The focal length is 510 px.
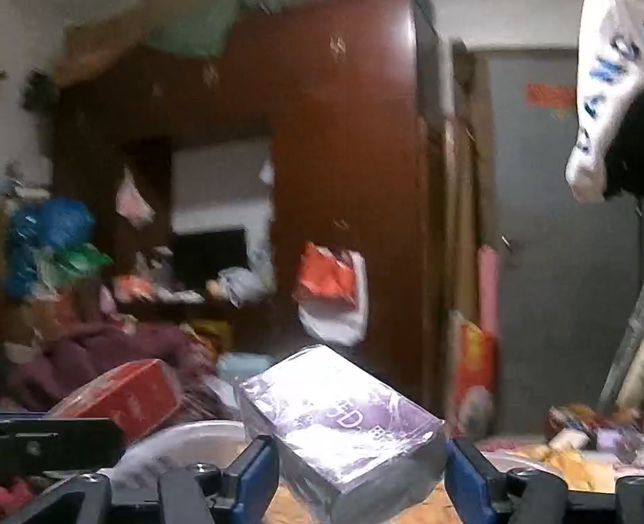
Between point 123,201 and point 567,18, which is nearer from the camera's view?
point 567,18

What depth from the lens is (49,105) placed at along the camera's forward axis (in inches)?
136.78

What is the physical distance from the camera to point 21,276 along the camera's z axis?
2.97m

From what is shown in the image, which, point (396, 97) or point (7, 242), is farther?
point (7, 242)

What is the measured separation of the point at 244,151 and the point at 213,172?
27.9cm

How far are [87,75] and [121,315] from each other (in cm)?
174.6

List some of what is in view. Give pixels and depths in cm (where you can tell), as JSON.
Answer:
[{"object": "purple box", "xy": [342, 438]}, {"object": "wooden wardrobe", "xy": [342, 200], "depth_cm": 248.8}]

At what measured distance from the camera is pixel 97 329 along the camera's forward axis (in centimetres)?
111.0

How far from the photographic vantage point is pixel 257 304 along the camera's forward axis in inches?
107.37

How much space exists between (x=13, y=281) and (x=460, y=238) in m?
2.85

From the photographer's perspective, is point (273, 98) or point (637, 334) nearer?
point (637, 334)

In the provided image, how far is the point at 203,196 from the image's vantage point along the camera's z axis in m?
3.41

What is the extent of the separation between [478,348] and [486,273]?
1.360ft

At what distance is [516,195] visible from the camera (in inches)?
96.85

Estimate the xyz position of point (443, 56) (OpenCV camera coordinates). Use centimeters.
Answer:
(69.6, -124.1, 279.4)

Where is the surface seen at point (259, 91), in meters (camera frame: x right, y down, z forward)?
(-0.351, -0.939, 2.664)

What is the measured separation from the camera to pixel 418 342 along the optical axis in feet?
7.68

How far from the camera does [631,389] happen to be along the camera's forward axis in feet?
4.71
